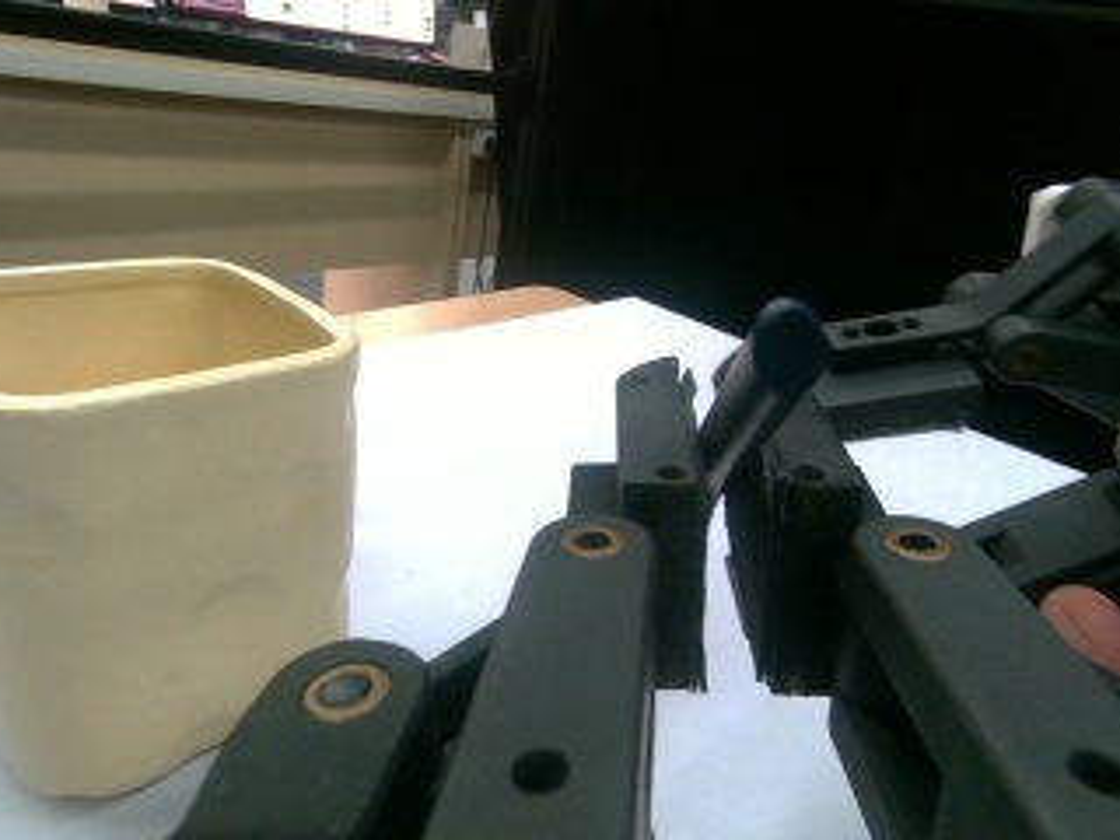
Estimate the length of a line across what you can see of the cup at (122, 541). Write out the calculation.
Physical span ≈ 13.6 cm
Opposite edges: (122, 264), (122, 789)
Span in the image = 789 - 264 = 525 px
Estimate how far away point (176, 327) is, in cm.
22.1
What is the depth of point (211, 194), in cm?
148.2
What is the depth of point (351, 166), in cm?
168.0
